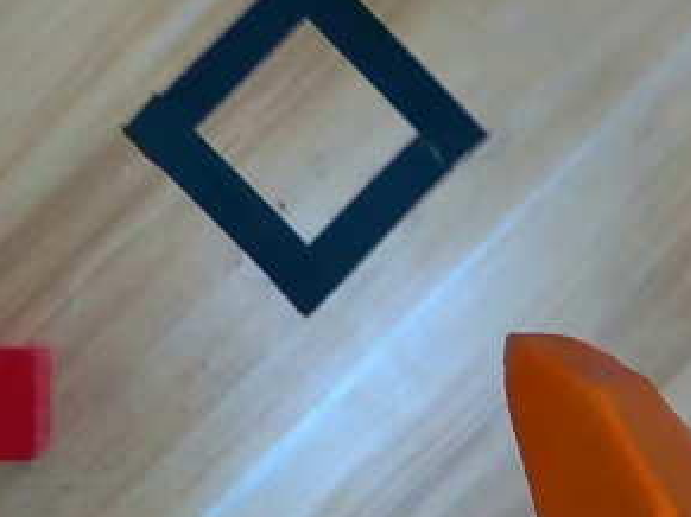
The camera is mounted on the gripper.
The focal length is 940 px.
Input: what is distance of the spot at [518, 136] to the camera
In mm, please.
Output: about 388mm
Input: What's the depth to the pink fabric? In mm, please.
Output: can't see any pink fabric
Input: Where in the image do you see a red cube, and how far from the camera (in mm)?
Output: [5, 401], 306mm
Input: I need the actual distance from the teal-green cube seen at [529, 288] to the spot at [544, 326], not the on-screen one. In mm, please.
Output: not visible
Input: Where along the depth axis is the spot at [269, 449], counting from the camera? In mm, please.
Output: about 363mm
